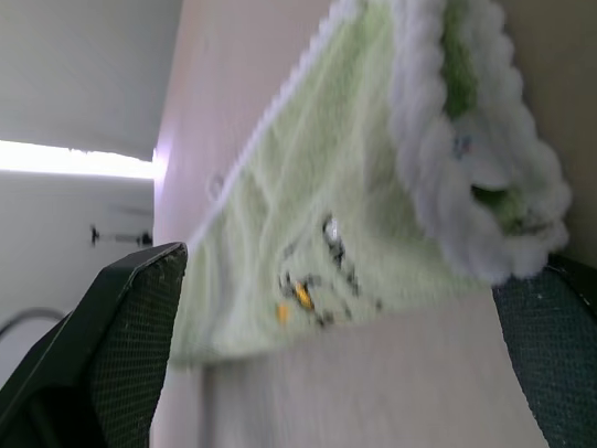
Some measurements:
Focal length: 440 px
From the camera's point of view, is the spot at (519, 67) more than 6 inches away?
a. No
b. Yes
a
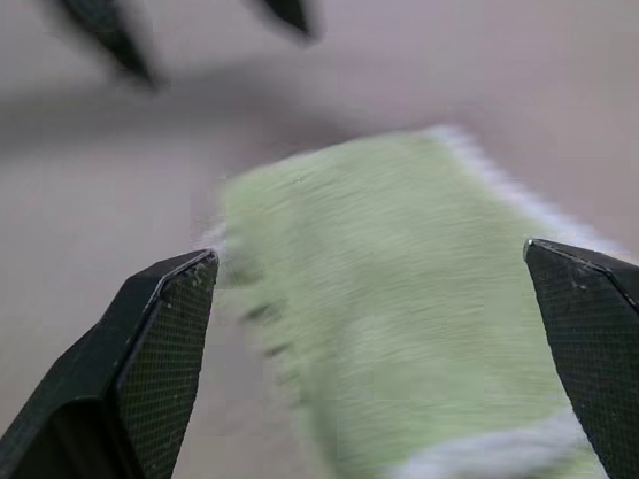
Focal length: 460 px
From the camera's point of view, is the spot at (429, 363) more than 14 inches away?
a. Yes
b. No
b
